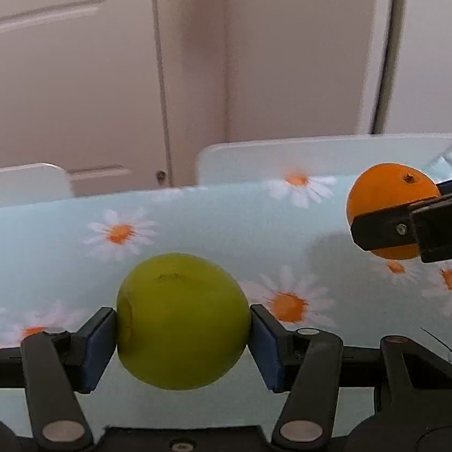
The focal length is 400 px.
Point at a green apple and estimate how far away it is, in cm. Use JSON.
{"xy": [183, 316], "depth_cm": 12.6}
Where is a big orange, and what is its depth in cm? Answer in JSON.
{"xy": [390, 184], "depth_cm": 18.6}
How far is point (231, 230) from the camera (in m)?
0.292
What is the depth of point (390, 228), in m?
0.152
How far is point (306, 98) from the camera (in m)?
0.536
